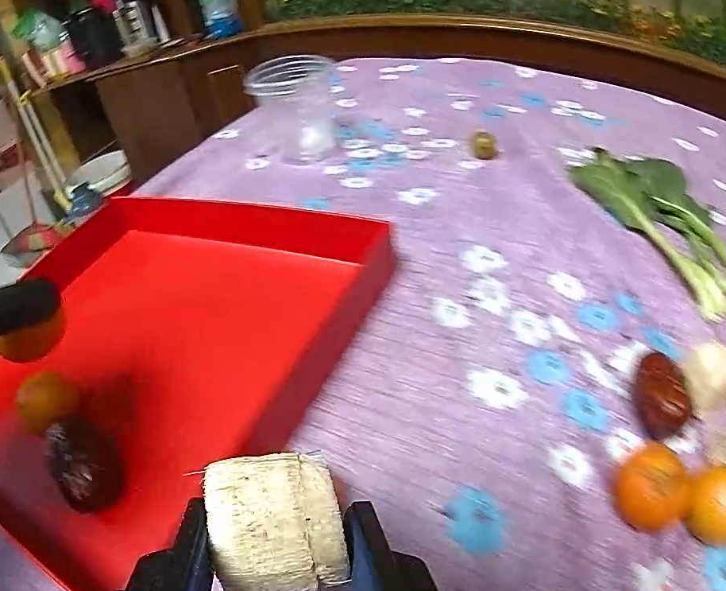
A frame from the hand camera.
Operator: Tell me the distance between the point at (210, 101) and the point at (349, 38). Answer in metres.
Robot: 0.488
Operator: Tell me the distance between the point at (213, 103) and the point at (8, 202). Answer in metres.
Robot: 2.183
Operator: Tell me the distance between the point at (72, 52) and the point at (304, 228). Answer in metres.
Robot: 1.725
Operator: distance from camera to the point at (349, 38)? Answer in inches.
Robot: 49.9
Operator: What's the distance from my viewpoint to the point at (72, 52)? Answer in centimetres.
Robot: 140.5
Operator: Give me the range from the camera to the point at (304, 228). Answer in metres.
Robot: 0.298
